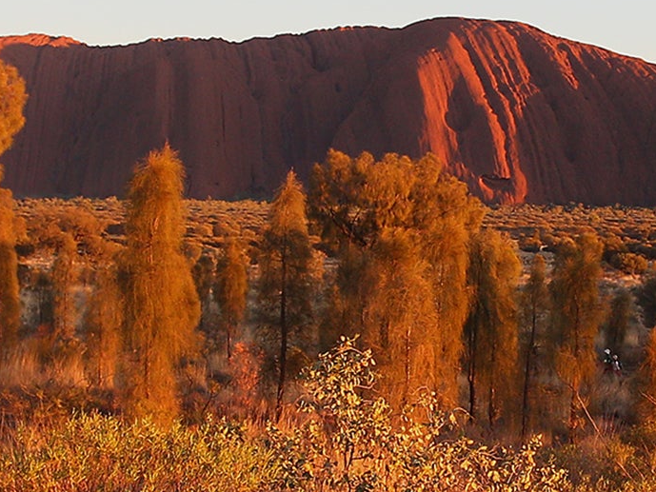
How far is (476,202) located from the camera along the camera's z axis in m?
19.5

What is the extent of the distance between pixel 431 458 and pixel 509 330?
1093 cm

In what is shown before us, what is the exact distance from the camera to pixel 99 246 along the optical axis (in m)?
17.8

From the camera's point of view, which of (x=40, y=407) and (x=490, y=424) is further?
(x=490, y=424)

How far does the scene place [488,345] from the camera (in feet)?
52.1

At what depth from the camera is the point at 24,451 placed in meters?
6.31

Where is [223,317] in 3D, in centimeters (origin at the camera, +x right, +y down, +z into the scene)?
(-165, 114, 1995)

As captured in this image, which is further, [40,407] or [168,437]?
[40,407]

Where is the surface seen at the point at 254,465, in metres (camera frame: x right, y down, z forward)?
(-0.31, 0.94, 5.36)

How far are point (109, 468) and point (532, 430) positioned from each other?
11111 millimetres

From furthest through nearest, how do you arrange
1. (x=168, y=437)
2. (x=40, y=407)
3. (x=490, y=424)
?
(x=490, y=424)
(x=40, y=407)
(x=168, y=437)

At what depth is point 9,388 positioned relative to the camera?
16070mm

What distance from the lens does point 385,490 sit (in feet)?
16.4

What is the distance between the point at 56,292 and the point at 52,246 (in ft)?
55.4

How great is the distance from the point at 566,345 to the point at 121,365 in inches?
246

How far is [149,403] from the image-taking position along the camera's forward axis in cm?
1295

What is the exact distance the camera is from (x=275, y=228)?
16.0 metres

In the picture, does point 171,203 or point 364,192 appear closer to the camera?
point 171,203

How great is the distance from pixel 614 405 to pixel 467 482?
13010 mm

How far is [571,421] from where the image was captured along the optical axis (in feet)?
50.2

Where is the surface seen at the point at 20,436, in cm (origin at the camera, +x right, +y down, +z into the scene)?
(-179, 111, 743)

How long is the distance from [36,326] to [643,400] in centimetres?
1012

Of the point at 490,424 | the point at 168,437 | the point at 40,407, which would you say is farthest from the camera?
the point at 490,424
